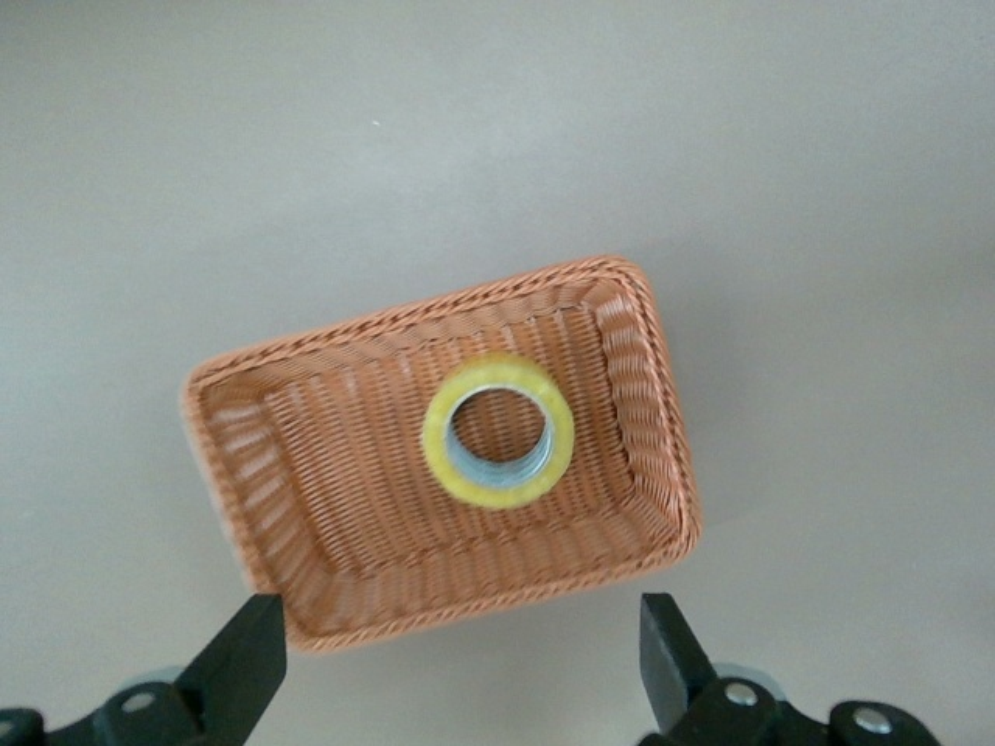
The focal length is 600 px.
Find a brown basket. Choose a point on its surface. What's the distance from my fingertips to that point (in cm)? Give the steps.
Where the fingertips would meet: at (464, 607), depth ≈ 16.4 cm
Brown basket: at (305, 420), depth ≈ 48.6 cm
Forward = object depth − fingertip depth = 48.6 − 16.4 = 32.2 cm
Right of the fingertips ≈ -14.9 cm
Down from the fingertips ≈ -2.9 cm
Straight-line distance = √(forward² + right² + down²) = √(32.2² + (-14.9)² + (-2.9)²) = 35.6 cm
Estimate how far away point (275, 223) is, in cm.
45.9
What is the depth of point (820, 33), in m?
0.444
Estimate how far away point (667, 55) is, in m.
0.444
